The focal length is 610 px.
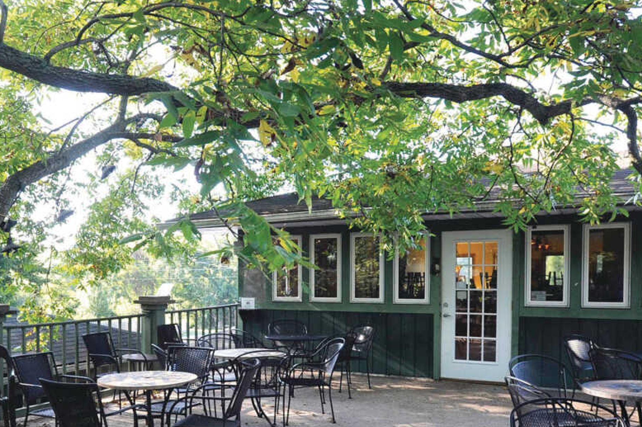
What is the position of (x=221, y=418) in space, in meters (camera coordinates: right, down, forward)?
(-0.78, 1.61, 4.60)

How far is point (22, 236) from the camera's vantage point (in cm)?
1091

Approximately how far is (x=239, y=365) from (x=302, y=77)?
3.64 metres

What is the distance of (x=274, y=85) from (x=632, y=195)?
670 centimetres

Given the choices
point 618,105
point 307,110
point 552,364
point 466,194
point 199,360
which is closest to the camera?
point 307,110

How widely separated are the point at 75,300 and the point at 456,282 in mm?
6586

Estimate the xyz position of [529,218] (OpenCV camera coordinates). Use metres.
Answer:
(2.12, 0.10, 7.15)

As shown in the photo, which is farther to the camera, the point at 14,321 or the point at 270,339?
the point at 14,321

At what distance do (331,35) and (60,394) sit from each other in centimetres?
265

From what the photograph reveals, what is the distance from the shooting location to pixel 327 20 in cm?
300

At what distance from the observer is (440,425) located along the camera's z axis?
6229mm

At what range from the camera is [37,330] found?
878 centimetres

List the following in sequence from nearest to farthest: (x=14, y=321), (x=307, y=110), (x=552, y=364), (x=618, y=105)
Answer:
(x=307, y=110), (x=618, y=105), (x=552, y=364), (x=14, y=321)

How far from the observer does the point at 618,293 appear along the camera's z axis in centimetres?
844

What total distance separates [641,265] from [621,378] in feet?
8.46

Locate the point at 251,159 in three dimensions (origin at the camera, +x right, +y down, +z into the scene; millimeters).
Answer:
(-371, -270, 3202)

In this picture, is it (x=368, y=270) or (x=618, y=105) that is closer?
(x=618, y=105)

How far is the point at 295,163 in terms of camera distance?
3560 mm

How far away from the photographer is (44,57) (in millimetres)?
3035

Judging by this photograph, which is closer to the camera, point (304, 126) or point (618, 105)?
point (304, 126)

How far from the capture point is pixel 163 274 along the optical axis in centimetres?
4346

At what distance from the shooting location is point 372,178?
6756 mm

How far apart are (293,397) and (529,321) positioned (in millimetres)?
3367
